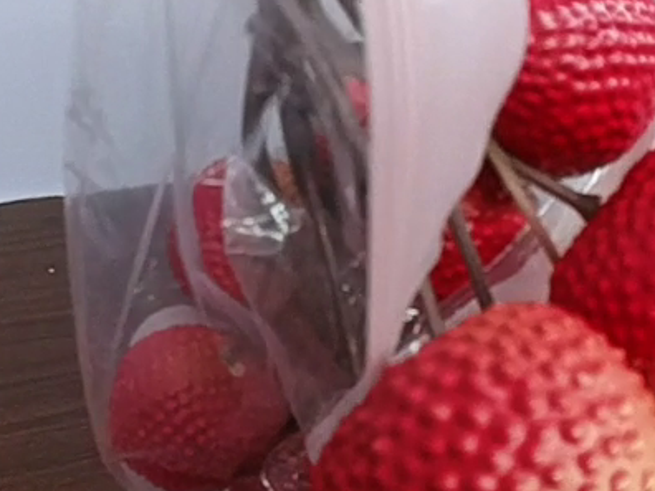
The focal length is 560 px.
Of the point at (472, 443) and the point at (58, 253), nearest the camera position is the point at (472, 443).
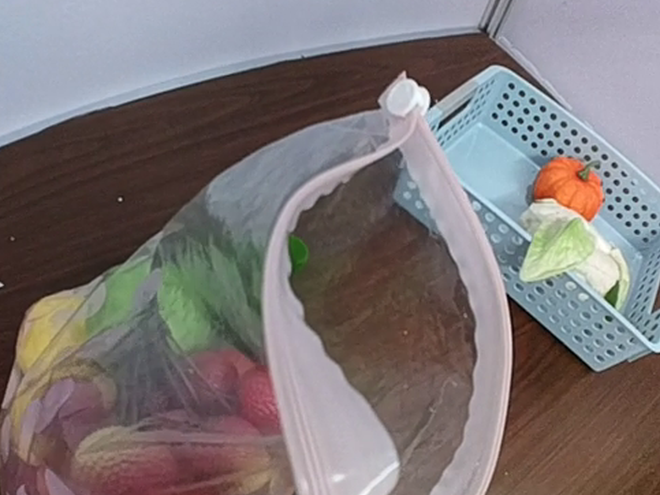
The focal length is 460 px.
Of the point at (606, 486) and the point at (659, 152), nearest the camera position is the point at (606, 486).
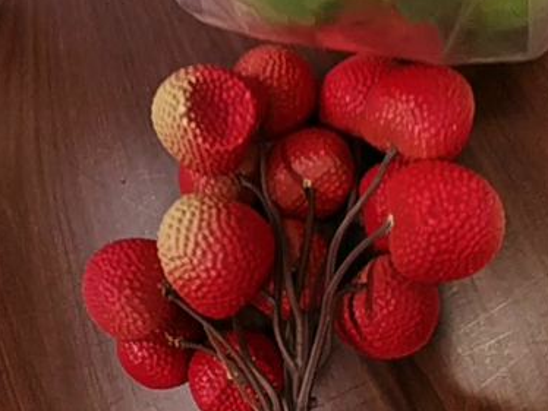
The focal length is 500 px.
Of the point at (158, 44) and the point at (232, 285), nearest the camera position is the point at (232, 285).
